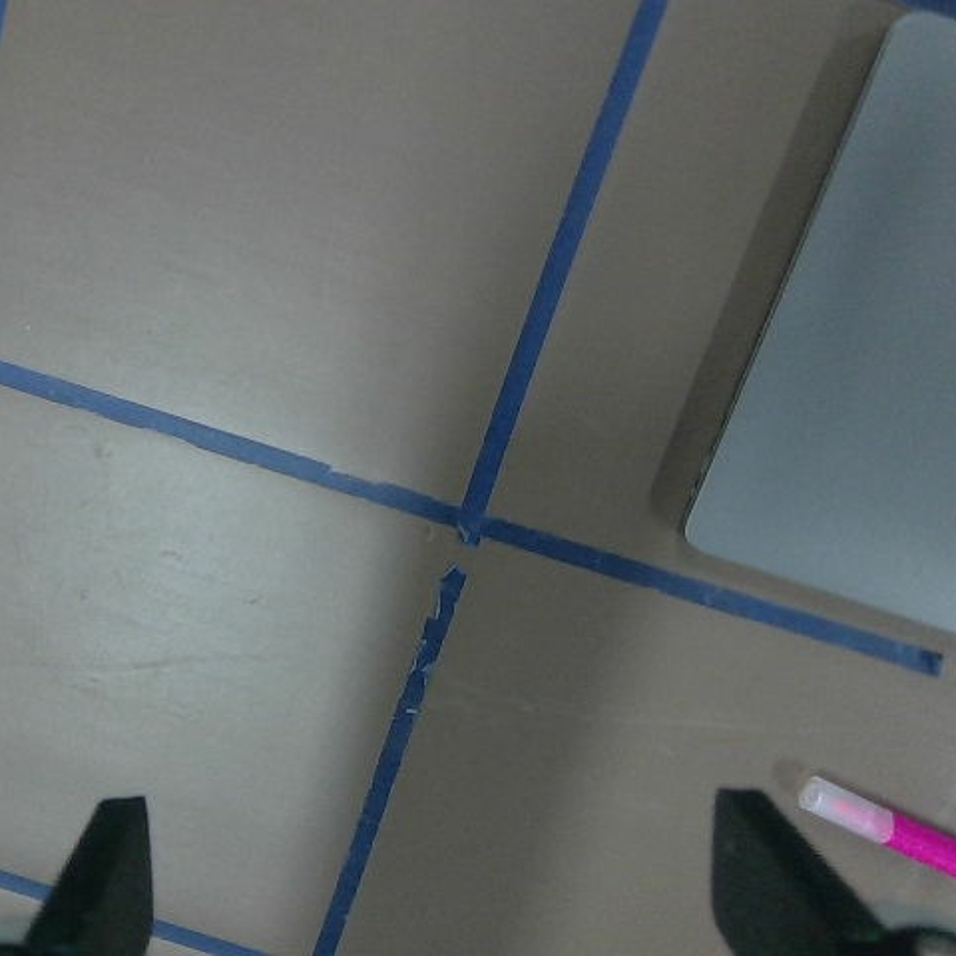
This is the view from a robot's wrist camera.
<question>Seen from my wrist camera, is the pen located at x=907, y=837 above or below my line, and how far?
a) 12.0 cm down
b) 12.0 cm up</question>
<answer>a</answer>
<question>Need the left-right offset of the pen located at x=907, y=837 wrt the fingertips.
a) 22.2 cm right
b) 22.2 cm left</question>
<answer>a</answer>
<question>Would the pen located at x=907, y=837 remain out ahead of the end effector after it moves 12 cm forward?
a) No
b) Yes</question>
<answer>b</answer>
